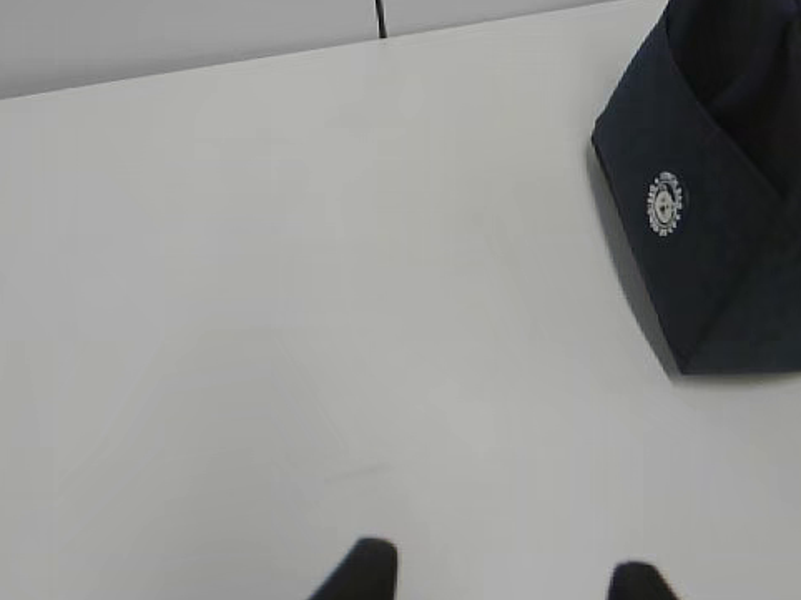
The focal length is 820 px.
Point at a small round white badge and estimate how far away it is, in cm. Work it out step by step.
Pixel: (667, 206)
Edges: (665, 172), (665, 236)
Span in the image = 236 − 172 = 64 px
True span ≈ 3.5 cm
Depth = focal length × true span ÷ span in the image = 820 × 3.5 ÷ 64 = 44.8 cm
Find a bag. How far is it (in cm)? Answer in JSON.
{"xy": [791, 158], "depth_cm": 35.9}
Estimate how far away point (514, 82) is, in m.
0.64
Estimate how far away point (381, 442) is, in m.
0.41
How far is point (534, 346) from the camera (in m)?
0.45
